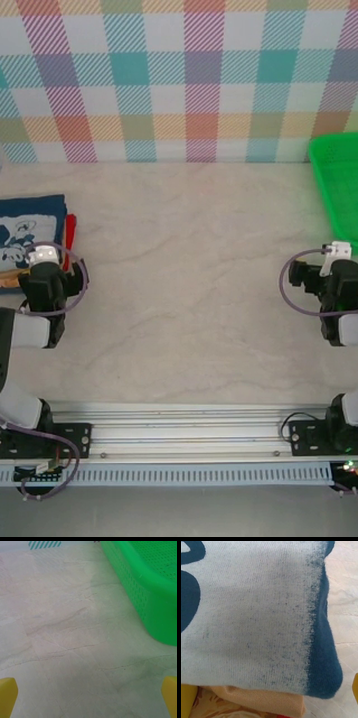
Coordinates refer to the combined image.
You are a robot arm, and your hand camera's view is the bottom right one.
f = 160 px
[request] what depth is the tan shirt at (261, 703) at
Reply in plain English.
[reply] The tan shirt at (261, 703) appears at a camera distance of 7.5cm.
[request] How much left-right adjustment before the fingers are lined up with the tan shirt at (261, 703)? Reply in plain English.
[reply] Taken left-right from the claw, the tan shirt at (261, 703) is located 0.7cm to the left.
